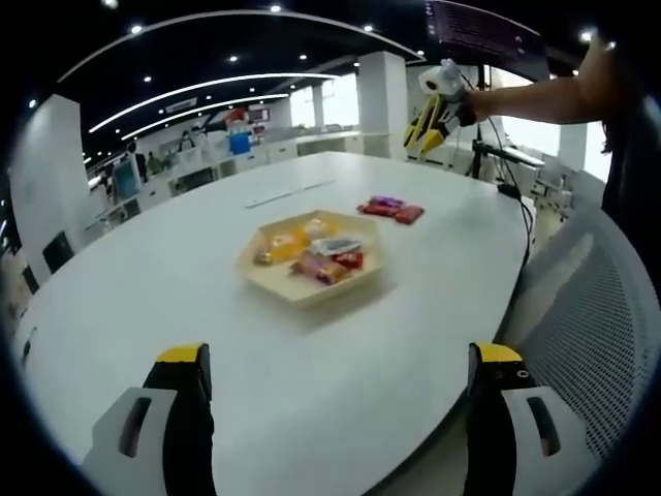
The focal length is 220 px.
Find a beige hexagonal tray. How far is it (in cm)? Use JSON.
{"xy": [349, 224], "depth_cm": 36.6}
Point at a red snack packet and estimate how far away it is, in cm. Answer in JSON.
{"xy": [407, 216], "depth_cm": 40.1}
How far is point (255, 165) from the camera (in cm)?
223.1
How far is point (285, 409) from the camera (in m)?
0.142
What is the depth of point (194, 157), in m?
1.808
